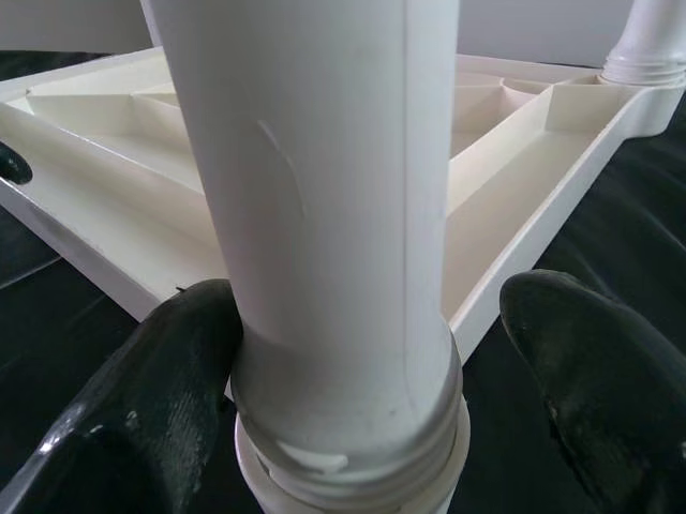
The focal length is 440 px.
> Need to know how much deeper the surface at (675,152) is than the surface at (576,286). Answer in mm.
about 210 mm
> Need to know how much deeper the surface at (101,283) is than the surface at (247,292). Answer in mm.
about 136 mm
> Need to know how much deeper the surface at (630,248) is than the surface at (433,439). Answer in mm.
about 134 mm
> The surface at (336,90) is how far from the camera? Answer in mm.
about 51 mm
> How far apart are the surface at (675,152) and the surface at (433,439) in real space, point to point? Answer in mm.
about 314 mm
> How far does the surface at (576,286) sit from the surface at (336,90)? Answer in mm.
about 59 mm
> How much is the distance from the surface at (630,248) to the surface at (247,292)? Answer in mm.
about 211 mm
